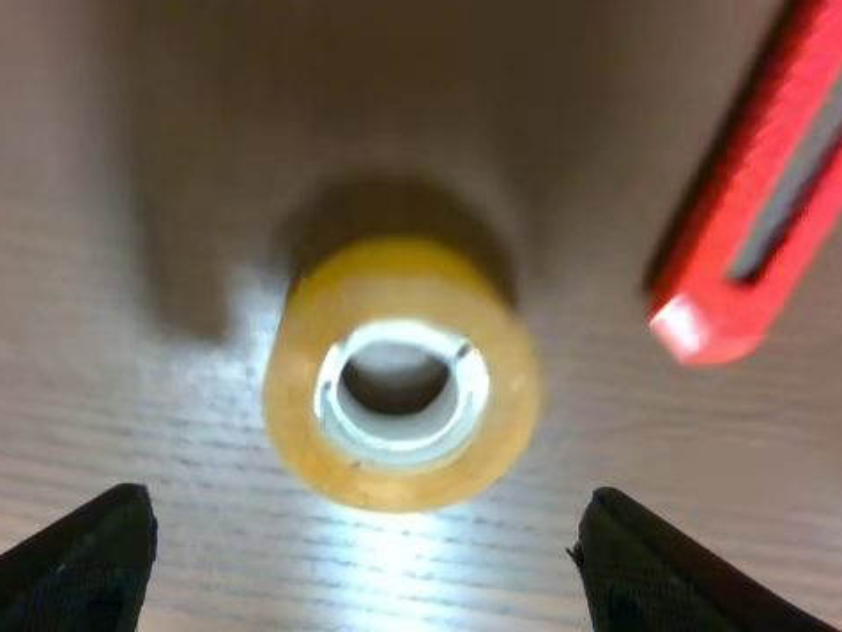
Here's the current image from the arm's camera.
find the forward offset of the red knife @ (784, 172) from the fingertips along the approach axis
Close to 4.2cm.
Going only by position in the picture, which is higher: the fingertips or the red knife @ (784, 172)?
In the picture, the red knife @ (784, 172) appears higher than the fingertips.
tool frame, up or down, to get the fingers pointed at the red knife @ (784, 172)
Go up.
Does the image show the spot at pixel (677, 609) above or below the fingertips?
In the image, the spot at pixel (677, 609) is below the fingertips.
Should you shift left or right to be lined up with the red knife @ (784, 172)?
I'm going with right.
